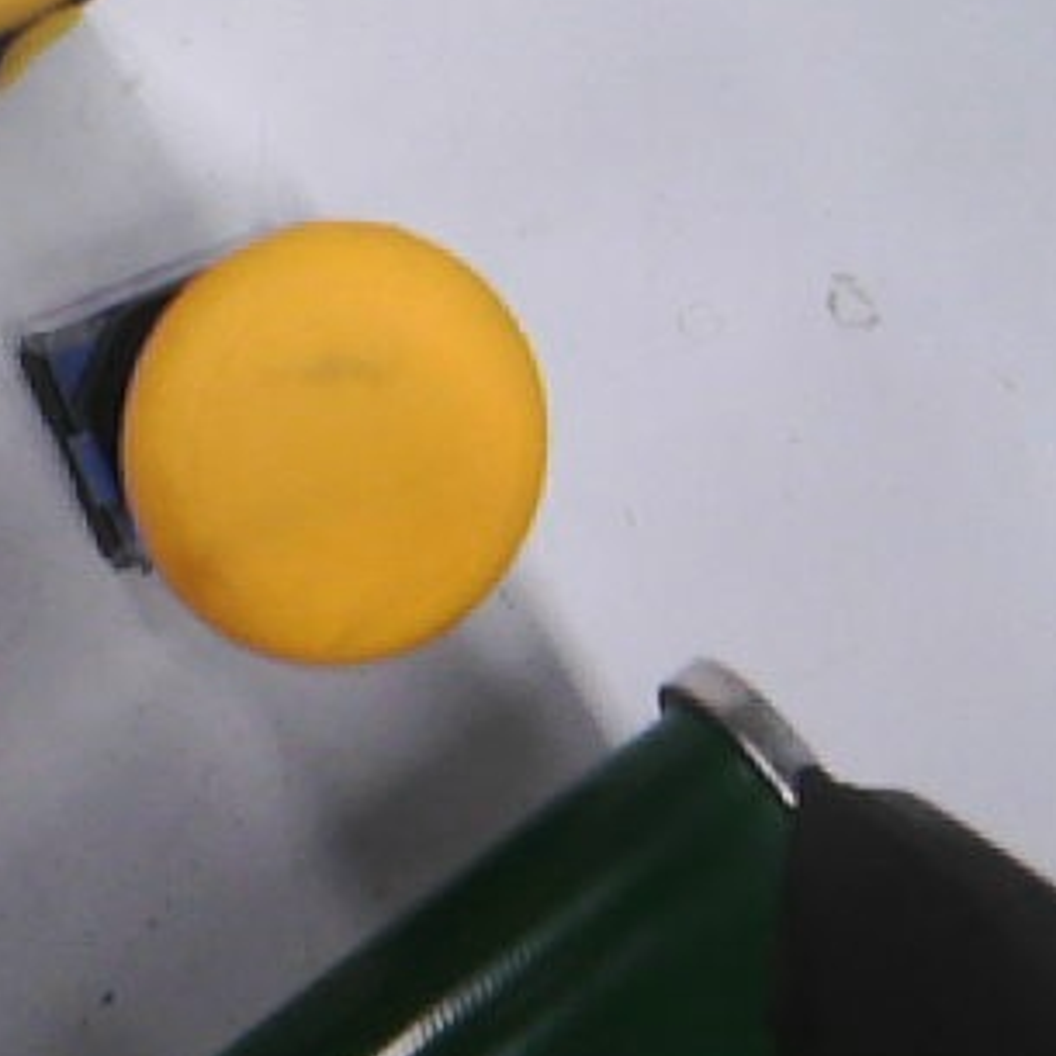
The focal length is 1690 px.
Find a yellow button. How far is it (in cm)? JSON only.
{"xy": [341, 427], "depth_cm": 14.7}
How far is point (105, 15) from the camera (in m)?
0.208
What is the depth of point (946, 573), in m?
0.250
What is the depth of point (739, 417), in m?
0.238
